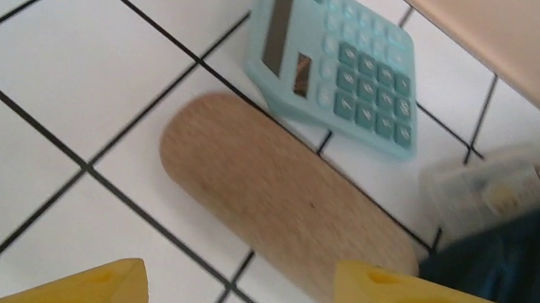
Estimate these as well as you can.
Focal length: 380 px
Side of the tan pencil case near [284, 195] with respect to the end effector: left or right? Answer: Right
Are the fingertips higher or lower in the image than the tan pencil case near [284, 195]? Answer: Lower
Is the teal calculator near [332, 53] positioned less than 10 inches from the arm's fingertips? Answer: Yes
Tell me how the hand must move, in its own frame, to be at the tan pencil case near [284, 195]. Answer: Right 0.9 inches, down 1.4 inches, forward 3.4 inches
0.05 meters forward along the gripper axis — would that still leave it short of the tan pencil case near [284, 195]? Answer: Yes
